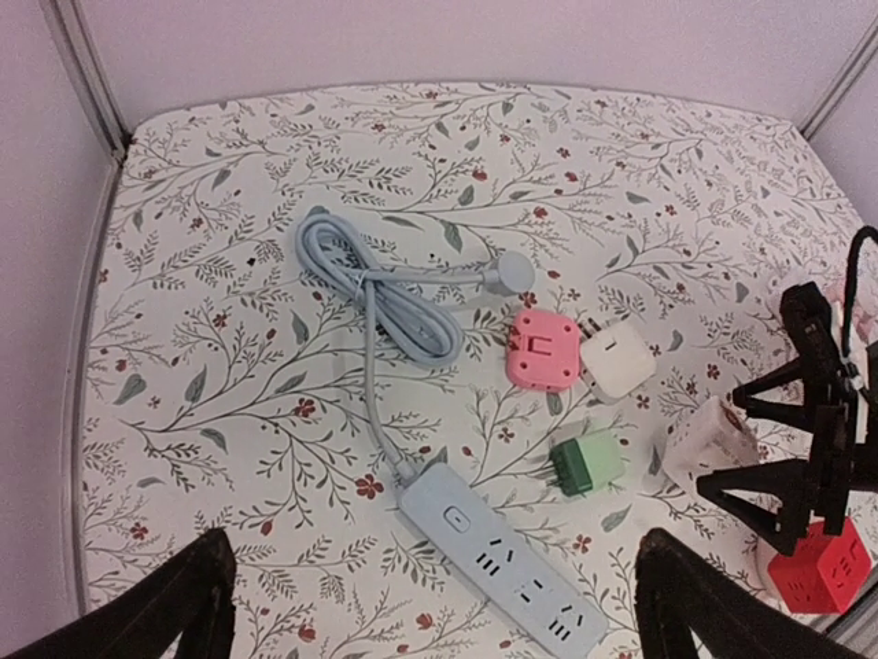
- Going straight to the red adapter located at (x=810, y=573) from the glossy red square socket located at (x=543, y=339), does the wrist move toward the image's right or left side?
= right
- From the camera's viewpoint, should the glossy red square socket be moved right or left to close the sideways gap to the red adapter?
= right
